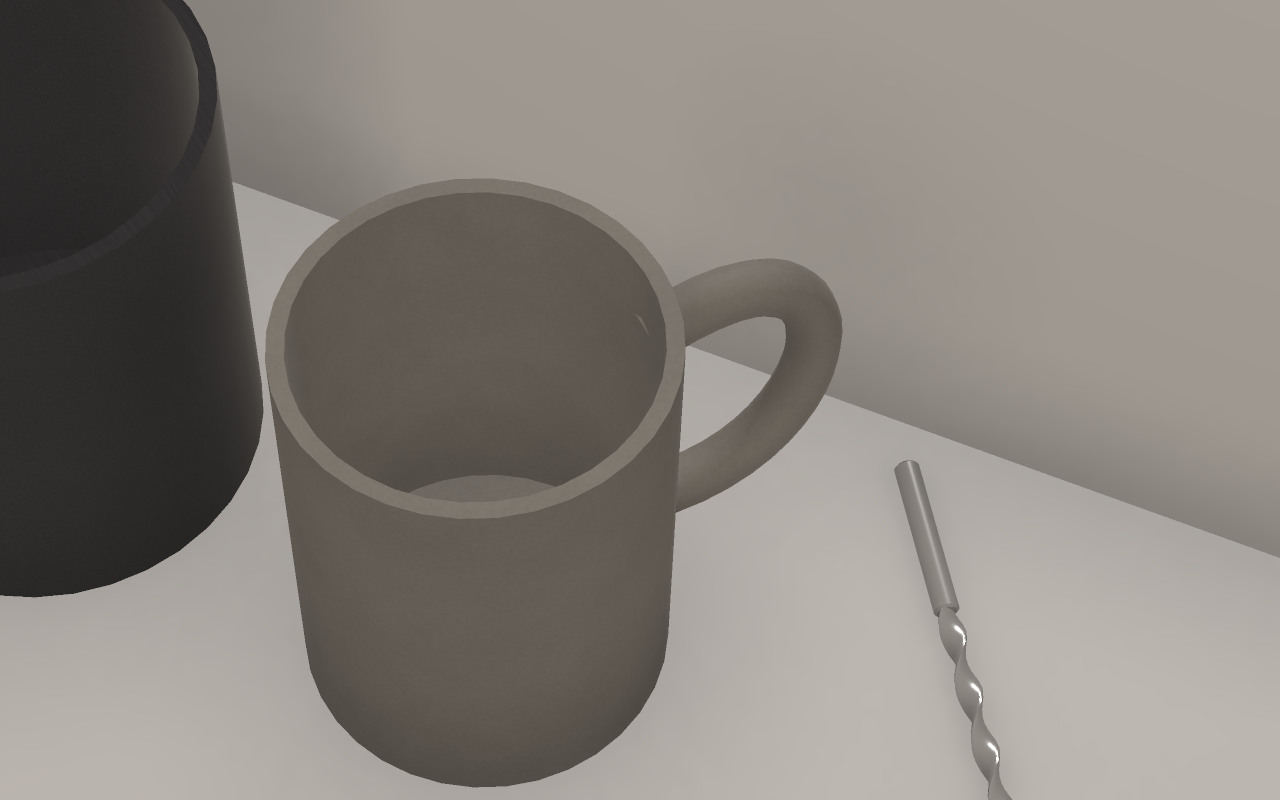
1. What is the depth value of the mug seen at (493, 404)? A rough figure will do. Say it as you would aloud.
Fifty-three centimetres
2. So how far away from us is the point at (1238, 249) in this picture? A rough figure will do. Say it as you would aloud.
Forty-eight centimetres
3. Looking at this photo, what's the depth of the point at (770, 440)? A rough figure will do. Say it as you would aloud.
Fifty-two centimetres
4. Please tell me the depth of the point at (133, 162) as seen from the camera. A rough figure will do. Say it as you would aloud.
Fifty-five centimetres
